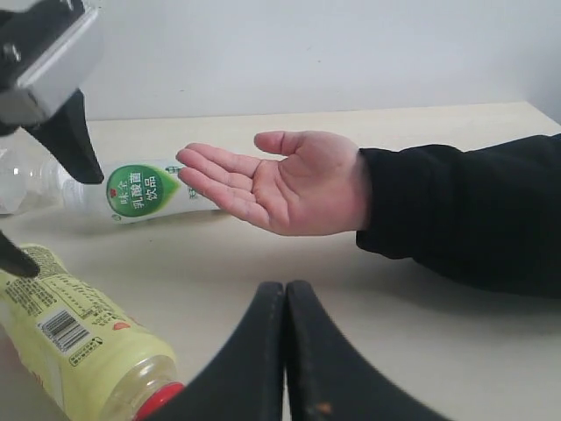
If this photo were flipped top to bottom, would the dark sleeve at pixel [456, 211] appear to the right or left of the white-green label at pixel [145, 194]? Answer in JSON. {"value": "right"}
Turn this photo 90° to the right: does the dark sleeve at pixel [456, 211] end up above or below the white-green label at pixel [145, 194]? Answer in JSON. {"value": "below"}
